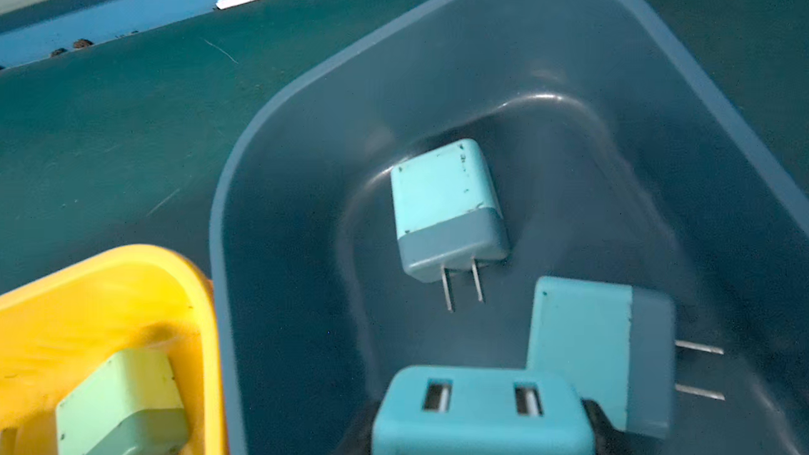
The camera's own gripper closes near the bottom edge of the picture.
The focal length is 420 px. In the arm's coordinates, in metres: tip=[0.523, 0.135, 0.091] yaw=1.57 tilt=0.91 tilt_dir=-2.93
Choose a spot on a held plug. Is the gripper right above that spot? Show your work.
Held plug: at (482, 443)
Spot straight below the gripper: (485, 438)
Error right in the image: about 0.005 m
Error up in the image: about 0.001 m
Image right, in the arm's axes = (cos(yaw), sin(yaw)) = (cos(1.57), sin(1.57)) = (0.001, 1.000)
Image up, in the arm's axes = (-sin(yaw), cos(yaw)) = (-1.000, 0.001)
Move = error right * image right + error up * image up = 0.005 * (0.001, 1.000) + 0.001 * (-1.000, 0.001) = (-0.001, 0.005) m
Target = tip + move = (0.523, 0.135) + (-0.001, 0.005) = (0.522, 0.140) m
Distance to move = sqrt((-0.001)^2 + 0.005^2) = 0.005 m
Lined up (within 0.02 m)? 0.005 < 0.02, so yes
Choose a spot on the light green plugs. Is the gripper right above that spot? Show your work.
Light green plugs: at (121, 424)
Spot straight below the gripper: (485, 438)
Error right in the image: about -0.163 m
Error up in the image: about -0.004 m
Image right, in the arm's axes = (cos(yaw), sin(yaw)) = (cos(1.57), sin(1.57)) = (0.001, 1.000)
Image up, in the arm's axes = (-sin(yaw), cos(yaw)) = (-1.000, 0.001)
Move = error right * image right + error up * image up = -0.163 * (0.001, 1.000) + (-0.004) * (-1.000, 0.001) = (0.004, -0.163) m
Target = tip + move = (0.523, 0.135) + (0.004, -0.163) = (0.527, -0.028) m
Distance to move = sqrt(0.004^2 + (-0.163)^2) = 0.163 m
Lined up (within 0.02 m)? 0.163 >= 0.02, so no
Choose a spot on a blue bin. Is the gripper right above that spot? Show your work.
Blue bin: at (709, 112)
Spot straight below the gripper: (485, 438)
Error right in the image: about 0.062 m
Error up in the image: about 0.075 m
Image right, in the arm's axes = (cos(yaw), sin(yaw)) = (cos(1.57), sin(1.57)) = (0.001, 1.000)
Image up, in the arm's axes = (-sin(yaw), cos(yaw)) = (-1.000, 0.001)
Move = error right * image right + error up * image up = 0.062 * (0.001, 1.000) + 0.075 * (-1.000, 0.001) = (-0.075, 0.062) m
Target = tip + move = (0.523, 0.135) + (-0.075, 0.062) = (0.448, 0.197) m
Distance to move = sqrt((-0.075)^2 + 0.062^2) = 0.097 m
Lined up (within 0.02 m)? 0.097 >= 0.02, so no
